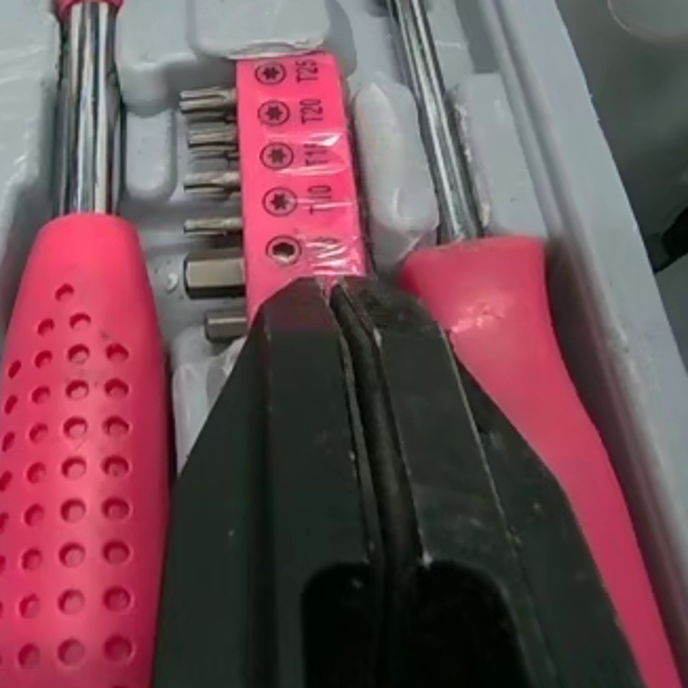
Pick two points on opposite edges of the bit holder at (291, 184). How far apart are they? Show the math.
Actual size ≈ 1.5 cm
Edges: (241, 190), (352, 178)
Size in the image = √((352 − 241)² + (190 − 178)²) = 112 px
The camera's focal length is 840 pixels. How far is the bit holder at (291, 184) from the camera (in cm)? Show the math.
Depth = focal length × actual size ÷ size in the image = 840 × 1.5 ÷ 112 = 11.2 cm
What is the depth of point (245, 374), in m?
0.083
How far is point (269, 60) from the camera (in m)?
0.126
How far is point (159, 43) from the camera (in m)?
0.130
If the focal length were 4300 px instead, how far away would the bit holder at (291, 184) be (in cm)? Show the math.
Depth = focal length × actual size ÷ size in the image = 4300 × 1.5 ÷ 112 = 57.6 cm
